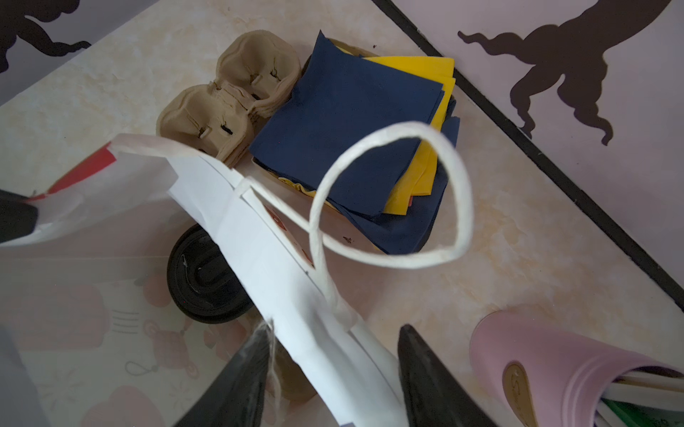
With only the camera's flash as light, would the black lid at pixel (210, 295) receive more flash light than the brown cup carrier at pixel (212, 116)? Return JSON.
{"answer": "yes"}

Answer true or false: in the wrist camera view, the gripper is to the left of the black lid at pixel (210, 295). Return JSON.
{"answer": "false"}

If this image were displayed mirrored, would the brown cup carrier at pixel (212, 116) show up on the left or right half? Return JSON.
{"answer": "right"}

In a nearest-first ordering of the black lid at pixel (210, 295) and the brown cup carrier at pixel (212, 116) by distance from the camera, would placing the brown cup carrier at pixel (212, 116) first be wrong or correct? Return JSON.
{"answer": "wrong"}

